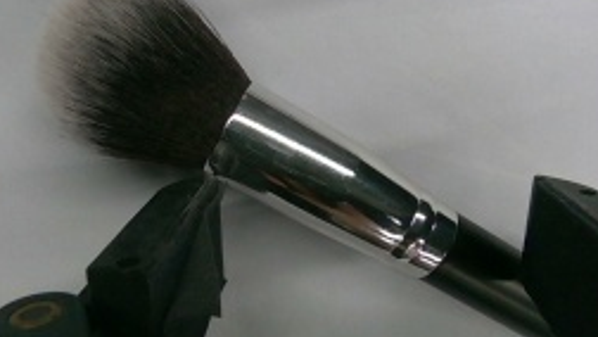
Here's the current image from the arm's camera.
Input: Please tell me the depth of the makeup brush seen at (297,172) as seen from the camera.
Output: 10.2 centimeters
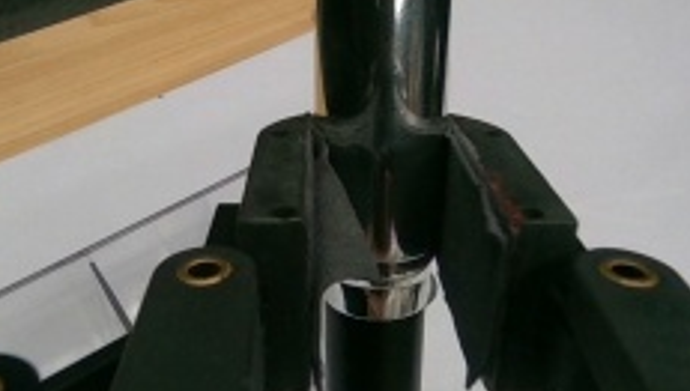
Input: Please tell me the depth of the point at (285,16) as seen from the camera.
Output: 41.7 centimeters
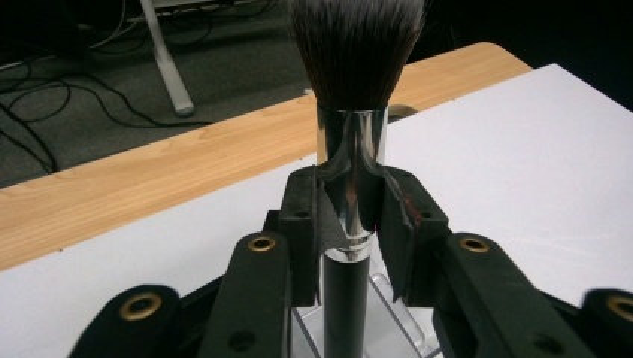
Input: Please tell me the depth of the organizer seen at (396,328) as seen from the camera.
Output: 22.0 centimeters
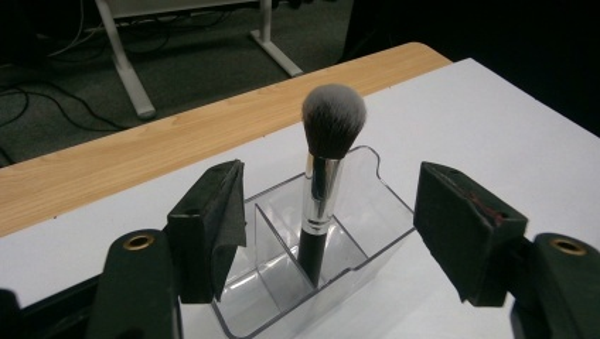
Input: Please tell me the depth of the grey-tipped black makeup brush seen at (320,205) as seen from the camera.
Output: 17.5 centimeters
